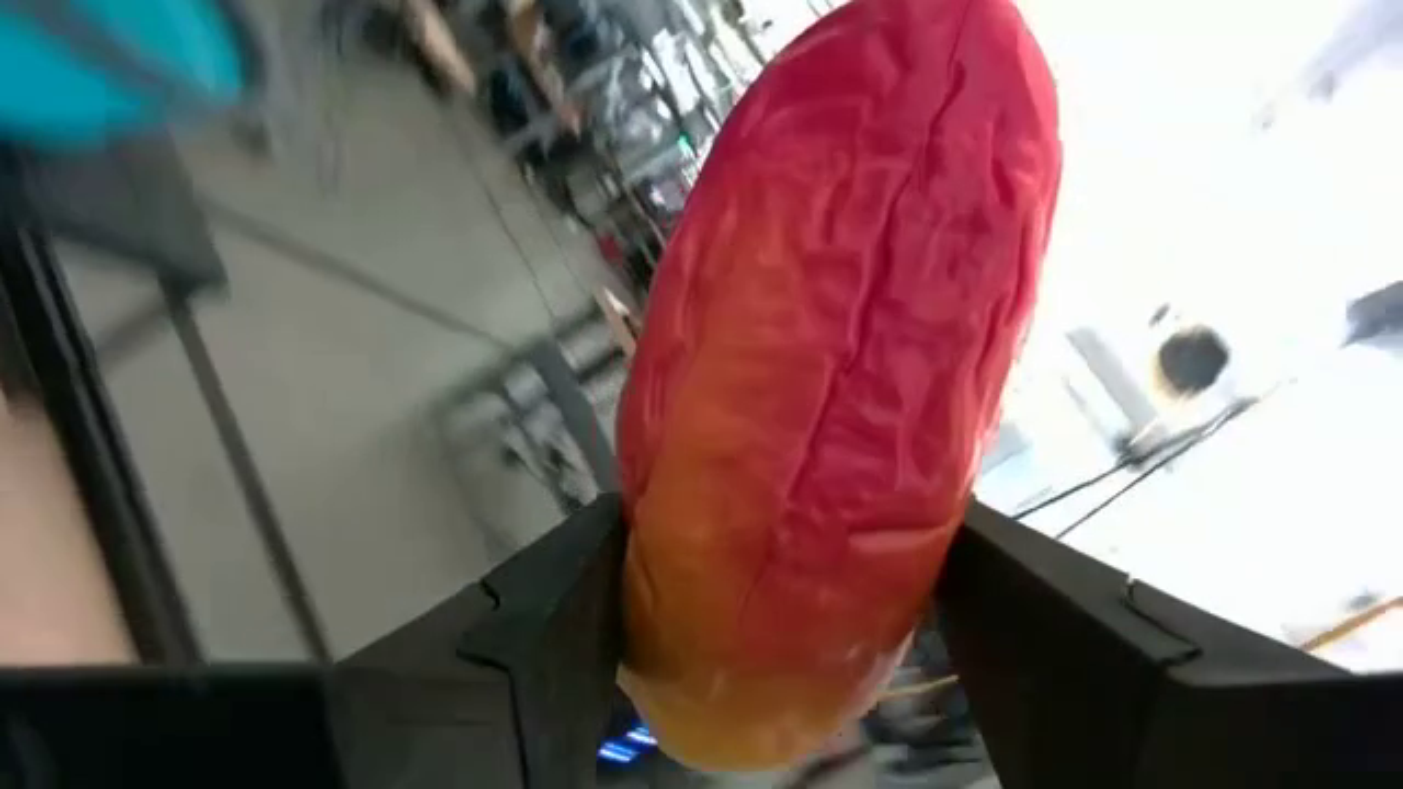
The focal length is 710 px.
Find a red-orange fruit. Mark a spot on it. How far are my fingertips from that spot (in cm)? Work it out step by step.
Where the fingertips would meet: pixel (772, 518), depth ≈ 10.9 cm
Red-orange fruit: pixel (823, 375), depth ≈ 8.3 cm
Forward = object depth − fingertip depth = 8.3 − 10.9 = -2.6 cm
Right of the fingertips ≈ 0.3 cm
Down from the fingertips ≈ -2.1 cm
Distance = √(forward² + right² + down²) = √((-2.6)² + 0.3² + (-2.1)²) = 3.4 cm
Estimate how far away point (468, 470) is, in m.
2.81
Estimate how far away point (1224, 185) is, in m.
3.26
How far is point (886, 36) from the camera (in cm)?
8.2
